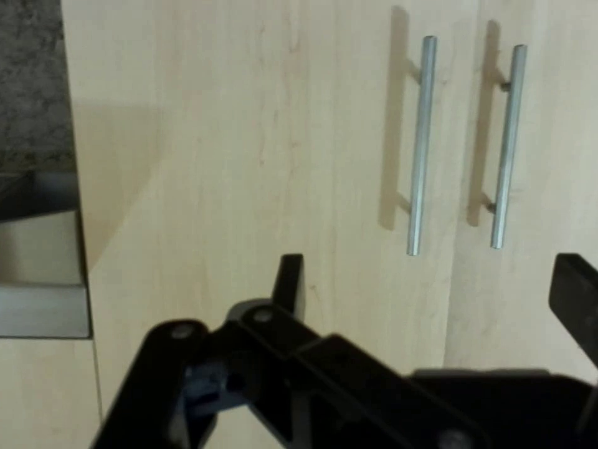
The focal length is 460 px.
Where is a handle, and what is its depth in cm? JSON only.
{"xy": [431, 41], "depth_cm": 43.9}
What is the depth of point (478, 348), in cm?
54.3
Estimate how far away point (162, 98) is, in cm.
47.1
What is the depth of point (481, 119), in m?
0.483
